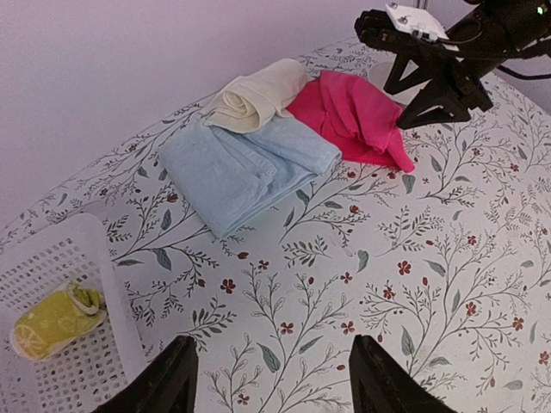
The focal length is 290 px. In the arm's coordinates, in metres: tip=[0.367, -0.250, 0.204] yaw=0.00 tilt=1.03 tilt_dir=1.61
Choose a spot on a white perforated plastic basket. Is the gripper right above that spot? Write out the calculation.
White perforated plastic basket: at (39, 258)
Going straight down, the gripper lands at: (289, 366)
Error right in the picture ≈ -0.268 m
Error up in the picture ≈ 0.080 m
Picture right, in the arm's axes = (cos(yaw), sin(yaw)) = (cos(0.00), sin(0.00)) = (1.000, 0.000)
Picture up, in the arm's axes = (-sin(yaw), cos(yaw)) = (0.000, 1.000)
Move = error right × picture right + error up × picture up = -0.268 × (1.000, 0.000) + 0.080 × (0.000, 1.000) = (-0.268, 0.080) m
Goal = tip + move = (0.367, -0.250) + (-0.268, 0.080) = (0.099, -0.170) m
Length of the move = √((-0.268)² + 0.080²) = 0.280 m
Lined up (within 0.02 m)? 0.280 ≥ 0.02, so no
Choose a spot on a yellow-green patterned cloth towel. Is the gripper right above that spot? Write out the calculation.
Yellow-green patterned cloth towel: at (53, 320)
Going straight down, the gripper lands at: (289, 366)
Error right in the picture ≈ -0.244 m
Error up in the picture ≈ 0.018 m
Picture right, in the arm's axes = (cos(yaw), sin(yaw)) = (cos(0.00), sin(0.00)) = (1.000, 0.000)
Picture up, in the arm's axes = (-sin(yaw), cos(yaw)) = (0.000, 1.000)
Move = error right × picture right + error up × picture up = -0.244 × (1.000, 0.000) + 0.018 × (0.000, 1.000) = (-0.244, 0.018) m
Goal = tip + move = (0.367, -0.250) + (-0.244, 0.018) = (0.123, -0.232) m
Length of the move = √((-0.244)² + 0.018²) = 0.245 m
Lined up (within 0.02 m)? 0.245 ≥ 0.02, so no
